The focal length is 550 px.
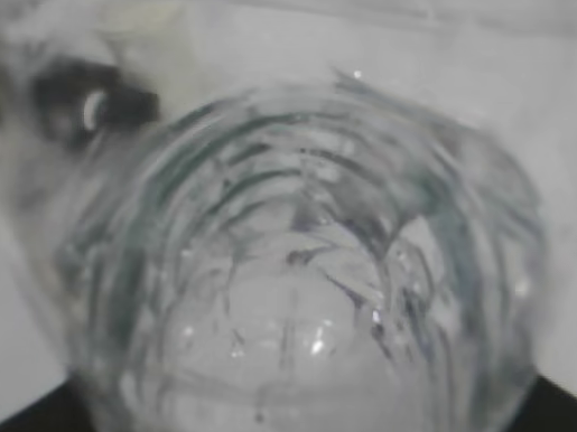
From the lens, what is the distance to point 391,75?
447 mm

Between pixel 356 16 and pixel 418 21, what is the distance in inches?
2.52

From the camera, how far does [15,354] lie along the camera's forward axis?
0.986ft

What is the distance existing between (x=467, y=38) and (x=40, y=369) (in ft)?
1.348

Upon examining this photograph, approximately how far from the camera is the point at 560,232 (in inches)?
11.52

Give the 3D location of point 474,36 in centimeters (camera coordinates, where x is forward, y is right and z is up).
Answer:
(47.5, 16.4, 15.9)

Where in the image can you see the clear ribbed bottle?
(310, 292)

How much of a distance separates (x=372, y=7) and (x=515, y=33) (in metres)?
0.139

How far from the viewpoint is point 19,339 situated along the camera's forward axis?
30.7cm

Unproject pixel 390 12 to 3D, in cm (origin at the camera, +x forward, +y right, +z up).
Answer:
(52.2, 9.9, 19.8)

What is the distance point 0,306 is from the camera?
12.98 inches

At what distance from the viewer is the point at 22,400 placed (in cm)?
27.7

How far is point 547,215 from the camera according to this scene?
0.303 metres

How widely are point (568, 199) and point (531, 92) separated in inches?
4.69

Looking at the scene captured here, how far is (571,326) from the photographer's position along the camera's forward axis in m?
0.251
